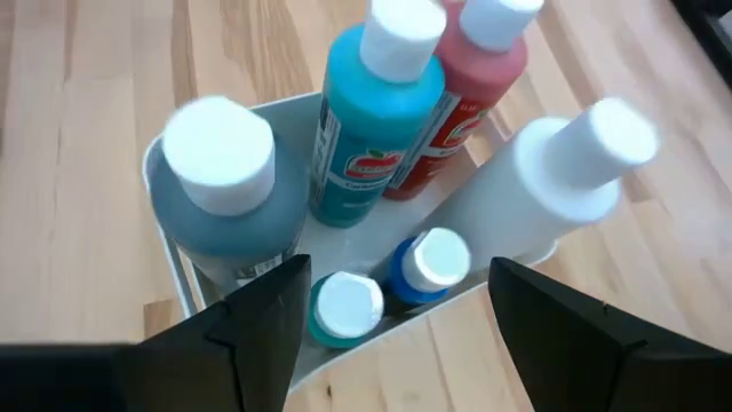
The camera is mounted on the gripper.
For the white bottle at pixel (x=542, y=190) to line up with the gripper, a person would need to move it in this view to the left.
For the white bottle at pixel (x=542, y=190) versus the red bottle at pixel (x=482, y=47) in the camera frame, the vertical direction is down.
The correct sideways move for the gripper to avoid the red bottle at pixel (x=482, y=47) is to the left.
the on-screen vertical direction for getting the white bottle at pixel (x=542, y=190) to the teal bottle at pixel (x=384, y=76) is up
